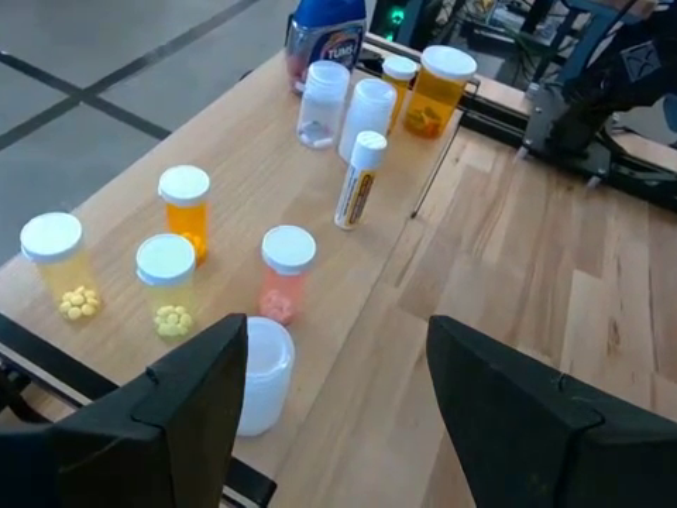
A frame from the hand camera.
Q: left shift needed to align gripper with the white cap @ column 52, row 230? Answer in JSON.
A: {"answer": true}
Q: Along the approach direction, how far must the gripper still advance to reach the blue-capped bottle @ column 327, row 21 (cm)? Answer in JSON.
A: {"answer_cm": 32}
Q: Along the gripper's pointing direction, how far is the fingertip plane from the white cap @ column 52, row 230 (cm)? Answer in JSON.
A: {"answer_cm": 11}
